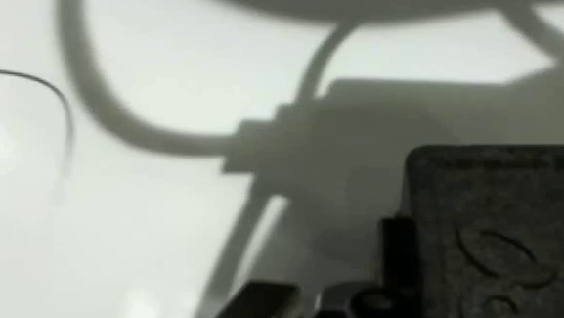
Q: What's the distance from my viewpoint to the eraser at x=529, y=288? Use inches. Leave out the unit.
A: 5.5
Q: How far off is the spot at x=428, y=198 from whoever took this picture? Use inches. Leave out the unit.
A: 6.2
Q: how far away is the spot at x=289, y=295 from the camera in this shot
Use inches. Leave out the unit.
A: 4.8
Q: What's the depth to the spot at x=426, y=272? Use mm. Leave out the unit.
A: 144
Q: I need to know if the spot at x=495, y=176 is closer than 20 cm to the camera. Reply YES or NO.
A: YES
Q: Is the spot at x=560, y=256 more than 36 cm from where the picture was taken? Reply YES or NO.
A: NO
